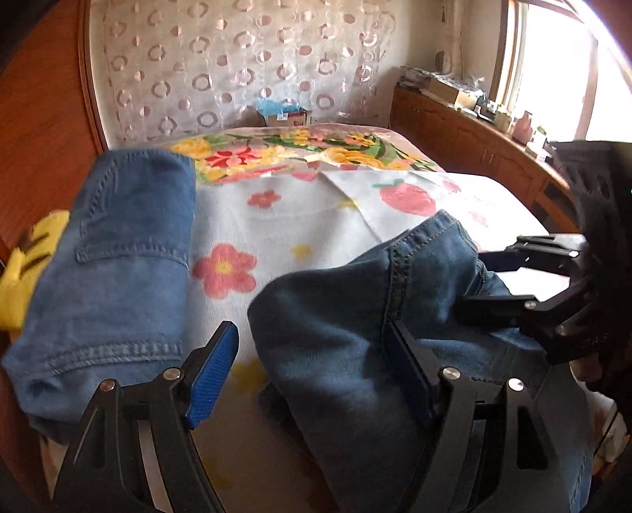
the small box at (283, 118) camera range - 1.459 m
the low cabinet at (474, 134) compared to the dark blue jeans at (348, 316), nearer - the dark blue jeans
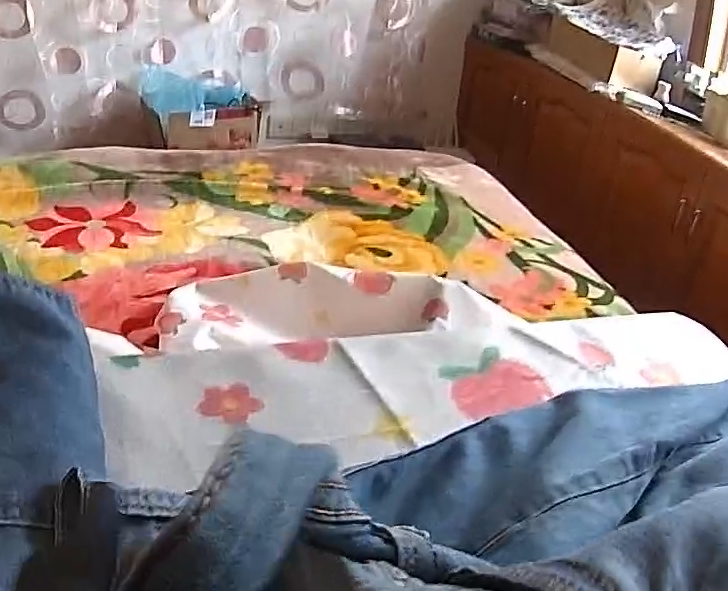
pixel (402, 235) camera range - 1.157 m
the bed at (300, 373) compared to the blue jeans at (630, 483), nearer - the blue jeans
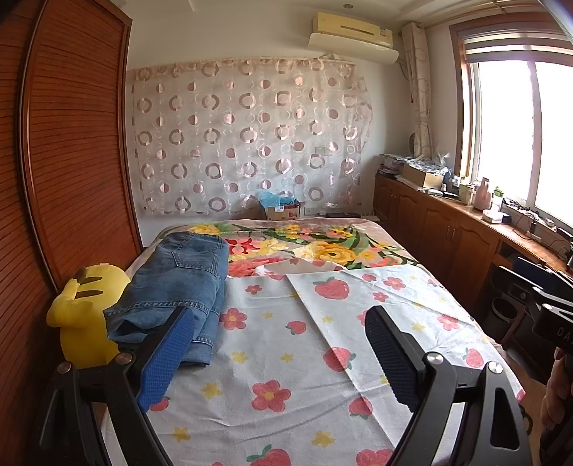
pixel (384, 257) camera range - 1.186 m
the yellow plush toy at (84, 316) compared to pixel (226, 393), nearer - pixel (226, 393)
